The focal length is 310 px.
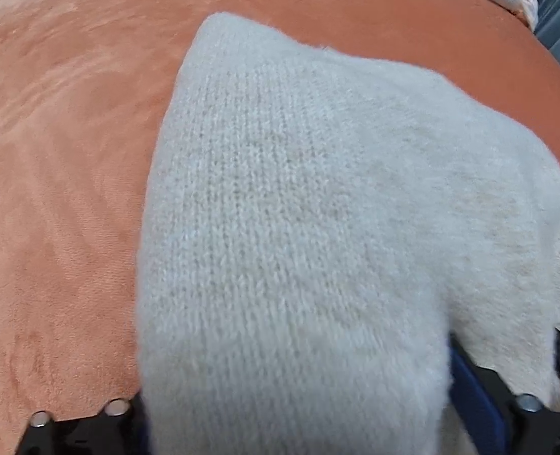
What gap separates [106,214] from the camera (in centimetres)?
15.2

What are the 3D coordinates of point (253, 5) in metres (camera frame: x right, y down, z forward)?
(-0.036, -0.234, 0.267)

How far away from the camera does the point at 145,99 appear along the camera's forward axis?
189mm

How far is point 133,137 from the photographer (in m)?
0.17

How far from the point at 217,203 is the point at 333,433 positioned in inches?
2.74

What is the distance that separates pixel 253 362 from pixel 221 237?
34 mm

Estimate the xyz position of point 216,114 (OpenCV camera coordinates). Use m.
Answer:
(-0.025, -0.043, 0.111)

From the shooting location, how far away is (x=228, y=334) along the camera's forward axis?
0.233ft

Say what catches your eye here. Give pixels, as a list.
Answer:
- cream knit sweater [321,250]
- orange cover [28,168]

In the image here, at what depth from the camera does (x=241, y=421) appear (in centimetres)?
6.2

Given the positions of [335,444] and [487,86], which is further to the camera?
[487,86]

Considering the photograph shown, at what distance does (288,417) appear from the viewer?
0.06 metres

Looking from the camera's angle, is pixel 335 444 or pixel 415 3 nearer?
pixel 335 444

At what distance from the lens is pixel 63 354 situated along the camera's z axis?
0.12 m

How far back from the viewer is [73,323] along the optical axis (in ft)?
0.41

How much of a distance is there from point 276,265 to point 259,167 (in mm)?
34

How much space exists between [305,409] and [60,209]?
167 mm

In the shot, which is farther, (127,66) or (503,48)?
(503,48)
